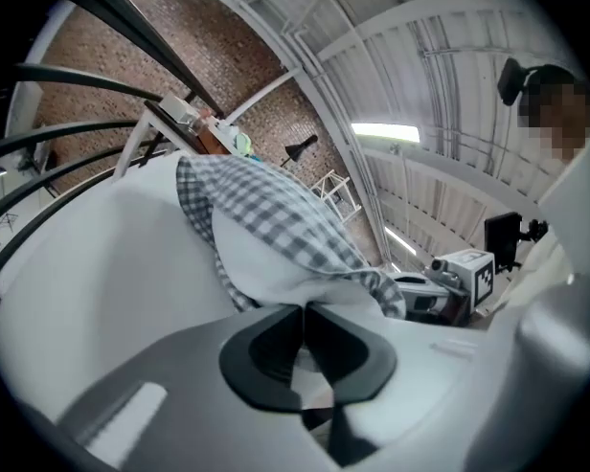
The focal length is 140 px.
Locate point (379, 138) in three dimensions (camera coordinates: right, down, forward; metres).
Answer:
(1.693, -1.957, 2.307)

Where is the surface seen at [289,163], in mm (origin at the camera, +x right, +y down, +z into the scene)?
(-114, -1516, 2818)

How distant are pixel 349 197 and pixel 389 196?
1.387 m

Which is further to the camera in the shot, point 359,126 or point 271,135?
point 271,135

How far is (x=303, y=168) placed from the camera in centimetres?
296.9

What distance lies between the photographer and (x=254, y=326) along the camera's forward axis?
0.071 meters

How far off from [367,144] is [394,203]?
5.609ft

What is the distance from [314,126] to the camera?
2517mm

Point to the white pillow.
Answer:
(265, 267)

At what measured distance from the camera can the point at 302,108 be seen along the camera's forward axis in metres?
2.234

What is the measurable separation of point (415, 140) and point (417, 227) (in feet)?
10.055

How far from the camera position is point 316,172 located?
3.137 m

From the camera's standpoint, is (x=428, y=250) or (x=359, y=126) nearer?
(x=359, y=126)

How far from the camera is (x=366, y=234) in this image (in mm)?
5125

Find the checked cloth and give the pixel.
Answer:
(265,214)

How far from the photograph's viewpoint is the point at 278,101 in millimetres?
2037

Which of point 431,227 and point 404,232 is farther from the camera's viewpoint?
point 404,232

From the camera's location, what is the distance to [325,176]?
10.336 ft

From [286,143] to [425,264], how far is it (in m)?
4.964
